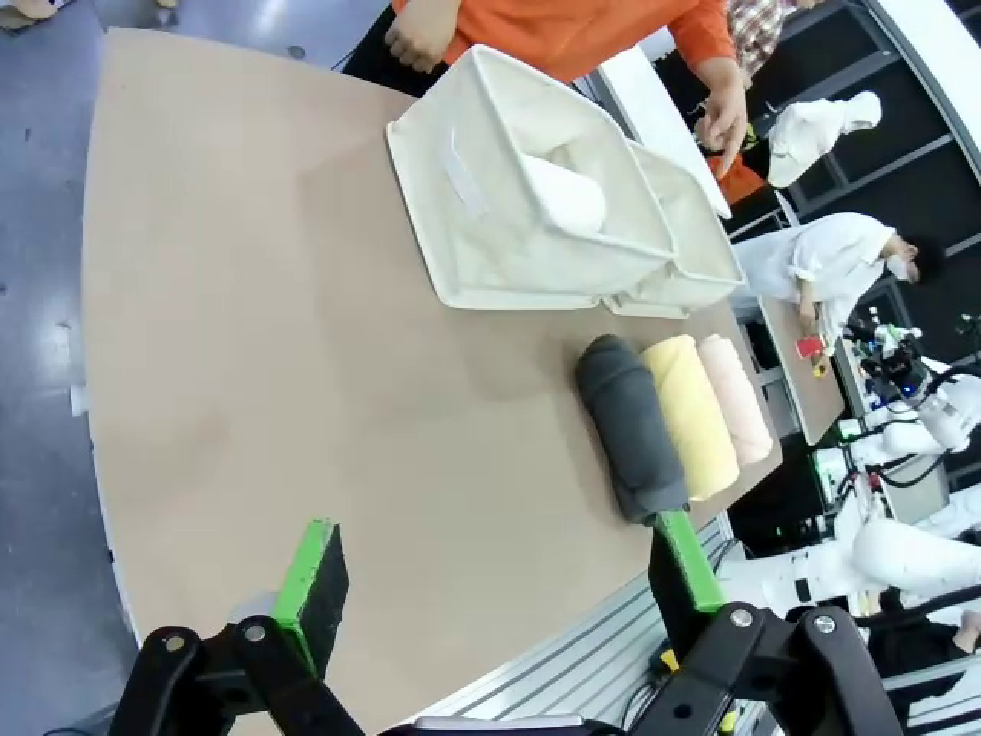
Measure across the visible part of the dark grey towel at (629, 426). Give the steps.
True span ≈ 7.1 cm
Edges: (600, 437), (662, 415)
Span in pixels = √((662 - 600)² + (437 - 415)²) = 66 px
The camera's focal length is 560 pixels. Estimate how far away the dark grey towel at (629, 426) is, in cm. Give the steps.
Depth = focal length · true span / span in pixels = 560 · 7.1 / 66 = 60.2 cm
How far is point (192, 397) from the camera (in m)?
0.32
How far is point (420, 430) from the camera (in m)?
0.44
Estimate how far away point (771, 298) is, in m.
2.17
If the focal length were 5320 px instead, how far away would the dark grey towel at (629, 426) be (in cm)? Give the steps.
Depth = focal length · true span / span in pixels = 5320 · 7.1 / 66 = 572.3 cm
